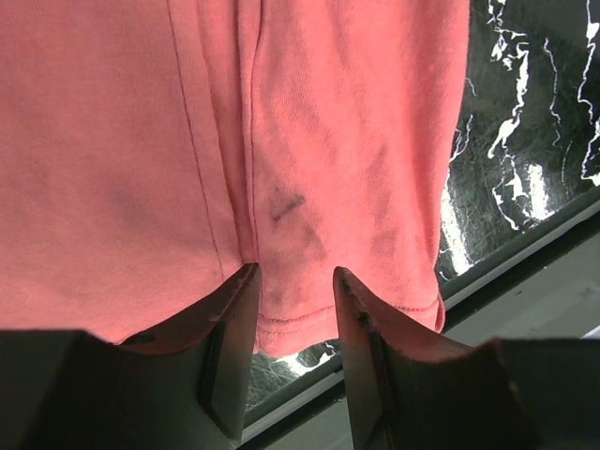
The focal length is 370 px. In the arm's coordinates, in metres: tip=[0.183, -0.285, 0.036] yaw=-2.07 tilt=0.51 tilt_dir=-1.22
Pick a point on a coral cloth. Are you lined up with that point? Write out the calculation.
Coral cloth: pixel (188, 140)
Going straight down, the gripper lands at: (290, 266)
Offset right in the picture ≈ -0.034 m
Offset up in the picture ≈ 0.053 m
Picture right, in the arm's axes = (cos(yaw), sin(yaw)) = (cos(-2.07), sin(-2.07)) = (-0.479, -0.878)
Picture up, in the arm's axes = (-sin(yaw), cos(yaw)) = (0.878, -0.479)
Move = offset right · picture right + offset up · picture up = -0.034 · (-0.479, -0.878) + 0.053 · (0.878, -0.479) = (0.063, 0.004) m
New position = tip + move = (0.183, -0.285) + (0.063, 0.004) = (0.246, -0.281) m
Length of the move = √(0.063² + 0.004²) = 0.063 m
Lined up (within 0.02 m)? 0.063 ≥ 0.02, so no
